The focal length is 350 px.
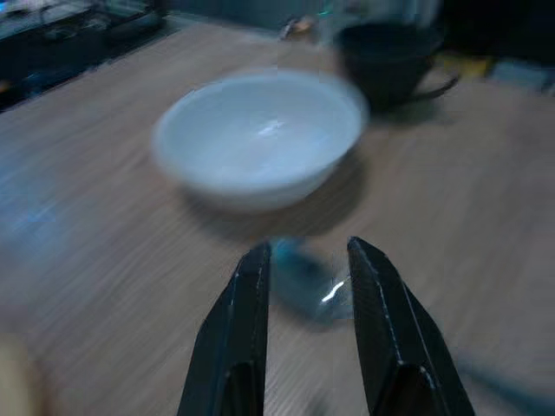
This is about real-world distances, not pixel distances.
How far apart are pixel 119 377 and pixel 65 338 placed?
0.156 feet

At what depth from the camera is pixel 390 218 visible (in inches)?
10.11

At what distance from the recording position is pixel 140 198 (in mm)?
301

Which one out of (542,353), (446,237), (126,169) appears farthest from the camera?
(126,169)

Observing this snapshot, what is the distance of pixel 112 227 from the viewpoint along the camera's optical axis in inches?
11.03

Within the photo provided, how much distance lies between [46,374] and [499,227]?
295 mm

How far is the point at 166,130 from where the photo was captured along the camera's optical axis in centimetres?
27.5

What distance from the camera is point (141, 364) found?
0.200 m

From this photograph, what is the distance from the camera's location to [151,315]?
221mm

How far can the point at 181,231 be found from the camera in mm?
268

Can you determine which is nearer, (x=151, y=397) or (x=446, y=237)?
(x=151, y=397)

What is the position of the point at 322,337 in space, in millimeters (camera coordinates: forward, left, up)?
(196, -22, -73)

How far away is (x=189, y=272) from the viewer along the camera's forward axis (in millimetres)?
241

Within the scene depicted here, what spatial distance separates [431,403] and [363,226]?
0.640 ft

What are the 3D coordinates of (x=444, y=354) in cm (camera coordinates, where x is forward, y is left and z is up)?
(6.9, -3.2, -2.9)

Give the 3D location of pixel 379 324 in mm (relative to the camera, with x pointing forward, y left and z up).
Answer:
(73, -20, -24)

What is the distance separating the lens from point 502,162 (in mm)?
286

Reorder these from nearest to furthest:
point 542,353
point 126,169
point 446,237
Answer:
point 542,353, point 446,237, point 126,169

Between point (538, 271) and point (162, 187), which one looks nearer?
point (538, 271)

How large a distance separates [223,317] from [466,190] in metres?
0.252

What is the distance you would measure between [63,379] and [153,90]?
349 millimetres

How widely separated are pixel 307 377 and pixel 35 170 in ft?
1.076
